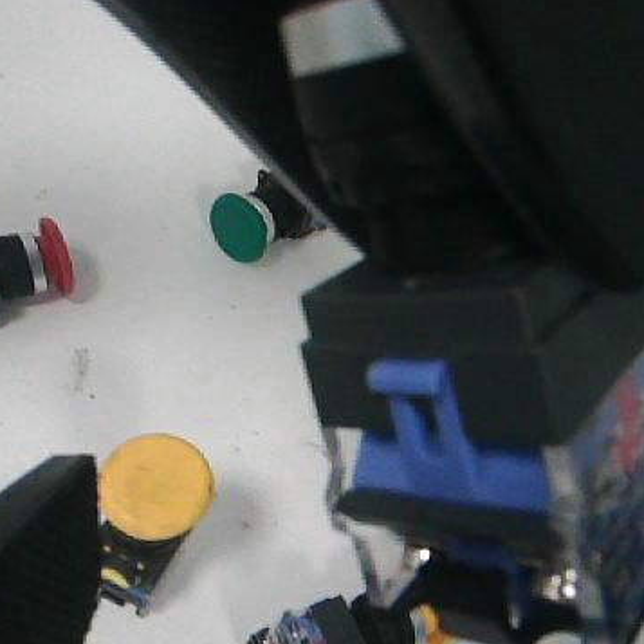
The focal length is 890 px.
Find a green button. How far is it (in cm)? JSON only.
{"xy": [244, 233], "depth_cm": 46.6}
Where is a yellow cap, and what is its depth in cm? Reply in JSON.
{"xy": [156, 486], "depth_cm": 30.1}
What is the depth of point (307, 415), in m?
0.433
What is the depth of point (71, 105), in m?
0.508
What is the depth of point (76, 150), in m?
0.489
